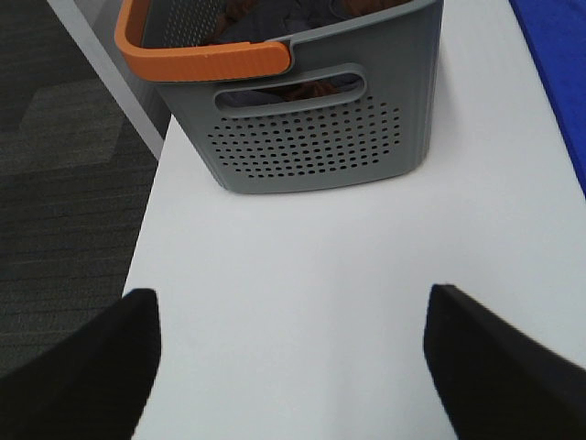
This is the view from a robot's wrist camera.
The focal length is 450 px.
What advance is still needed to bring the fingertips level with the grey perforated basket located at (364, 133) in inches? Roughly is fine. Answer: 11 in.
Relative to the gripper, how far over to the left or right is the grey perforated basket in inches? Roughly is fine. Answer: Right: 3 in.
